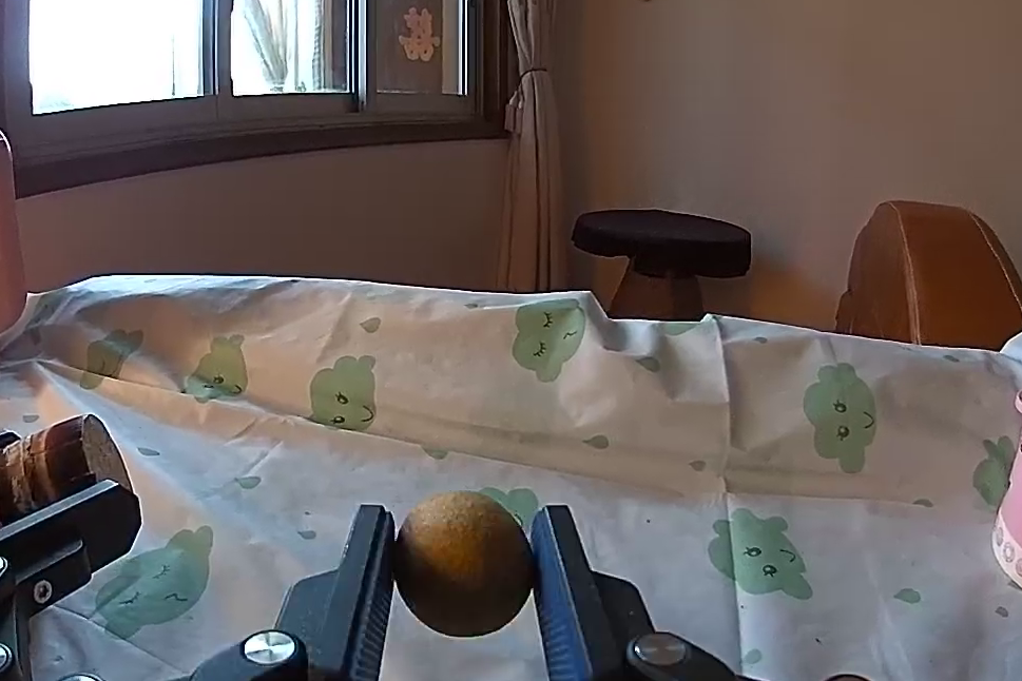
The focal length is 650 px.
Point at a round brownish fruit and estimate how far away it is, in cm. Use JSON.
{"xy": [463, 555], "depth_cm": 10.7}
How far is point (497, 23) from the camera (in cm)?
215.6
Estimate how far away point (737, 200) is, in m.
2.206
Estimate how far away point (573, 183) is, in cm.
254.3
